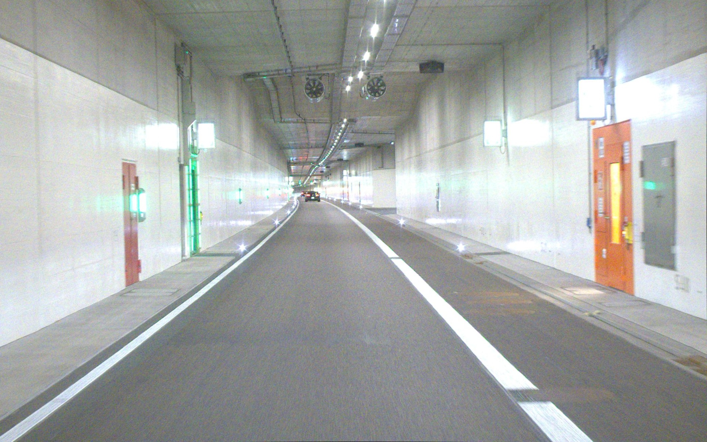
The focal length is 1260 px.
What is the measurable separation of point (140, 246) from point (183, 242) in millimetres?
5270

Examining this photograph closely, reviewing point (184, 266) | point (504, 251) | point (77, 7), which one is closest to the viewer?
point (77, 7)

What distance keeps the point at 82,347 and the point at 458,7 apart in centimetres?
1368

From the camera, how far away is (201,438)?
7934 millimetres

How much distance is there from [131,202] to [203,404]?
10.6 metres

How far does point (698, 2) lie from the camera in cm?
1482

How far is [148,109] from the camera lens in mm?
21257

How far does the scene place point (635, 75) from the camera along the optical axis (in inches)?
704

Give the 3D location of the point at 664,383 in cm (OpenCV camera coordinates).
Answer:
(254, 135, 1022)

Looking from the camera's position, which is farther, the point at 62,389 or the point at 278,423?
the point at 62,389

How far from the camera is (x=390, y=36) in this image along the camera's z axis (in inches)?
1109

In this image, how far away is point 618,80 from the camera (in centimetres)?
1872

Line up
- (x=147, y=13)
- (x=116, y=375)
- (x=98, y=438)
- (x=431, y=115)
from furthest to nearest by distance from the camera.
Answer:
(x=431, y=115) → (x=147, y=13) → (x=116, y=375) → (x=98, y=438)

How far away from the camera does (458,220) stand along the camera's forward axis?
45946 millimetres

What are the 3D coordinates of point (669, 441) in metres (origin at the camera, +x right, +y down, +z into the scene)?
(1.99, 1.39, 7.88)

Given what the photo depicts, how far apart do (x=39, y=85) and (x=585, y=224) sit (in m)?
11.3

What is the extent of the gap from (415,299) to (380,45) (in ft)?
43.7

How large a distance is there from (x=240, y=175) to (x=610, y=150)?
75.3 ft

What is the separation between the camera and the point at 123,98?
1907cm

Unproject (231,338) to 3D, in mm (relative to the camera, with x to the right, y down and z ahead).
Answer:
(-1251, 1267, 13195)

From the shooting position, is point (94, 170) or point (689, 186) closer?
point (689, 186)

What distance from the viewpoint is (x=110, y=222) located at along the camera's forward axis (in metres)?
17.7

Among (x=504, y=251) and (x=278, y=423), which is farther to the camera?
(x=504, y=251)
